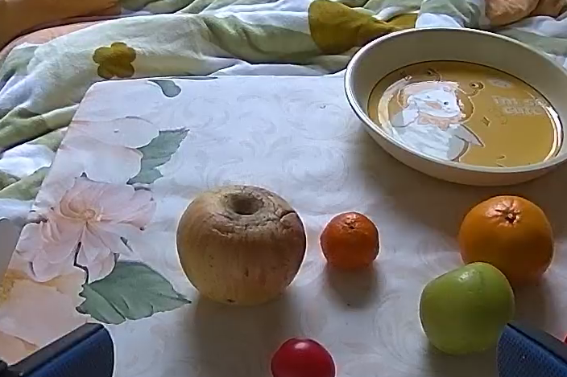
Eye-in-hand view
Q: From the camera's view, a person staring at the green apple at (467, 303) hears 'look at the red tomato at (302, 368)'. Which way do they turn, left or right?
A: left
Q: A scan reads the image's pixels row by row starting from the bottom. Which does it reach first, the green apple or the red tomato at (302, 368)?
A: the red tomato
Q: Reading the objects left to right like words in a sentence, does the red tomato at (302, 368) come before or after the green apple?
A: before
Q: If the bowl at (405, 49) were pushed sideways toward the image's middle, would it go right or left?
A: left
